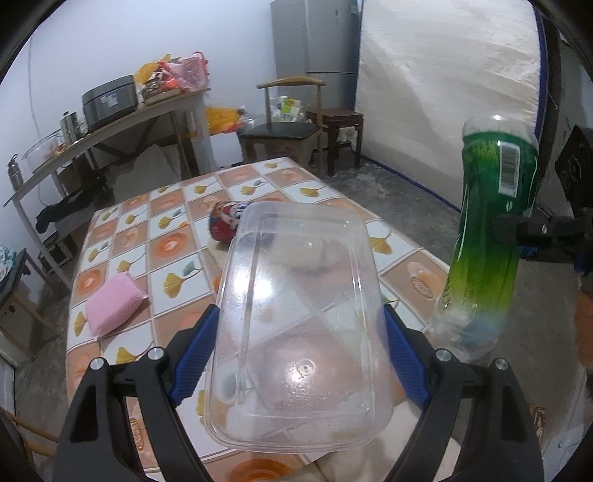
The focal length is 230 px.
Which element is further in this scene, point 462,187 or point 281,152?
point 281,152

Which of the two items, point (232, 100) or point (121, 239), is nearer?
point (121, 239)

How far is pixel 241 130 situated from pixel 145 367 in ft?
6.27

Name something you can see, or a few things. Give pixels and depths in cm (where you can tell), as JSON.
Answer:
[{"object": "table", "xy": [122, 237], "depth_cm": 41.3}, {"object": "red can", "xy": [224, 223], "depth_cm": 32.7}, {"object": "clear container", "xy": [300, 323]}]

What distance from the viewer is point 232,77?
155.0cm

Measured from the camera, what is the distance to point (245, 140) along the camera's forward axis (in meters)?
1.20

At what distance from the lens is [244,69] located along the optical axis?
1.54m

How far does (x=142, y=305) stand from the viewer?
281 mm

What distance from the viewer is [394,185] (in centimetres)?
145.1

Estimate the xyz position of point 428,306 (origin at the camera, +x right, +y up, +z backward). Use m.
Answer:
(0.175, -0.075, -0.262)

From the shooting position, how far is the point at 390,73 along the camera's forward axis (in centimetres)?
119.0

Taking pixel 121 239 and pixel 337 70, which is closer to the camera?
pixel 121 239

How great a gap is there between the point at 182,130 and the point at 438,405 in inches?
77.05

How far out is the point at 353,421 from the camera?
85 mm

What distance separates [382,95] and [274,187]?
1.50m

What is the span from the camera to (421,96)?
1.09 metres

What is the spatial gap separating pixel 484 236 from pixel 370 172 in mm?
1644

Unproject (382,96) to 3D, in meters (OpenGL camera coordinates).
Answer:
(0.643, 1.152, -1.360)
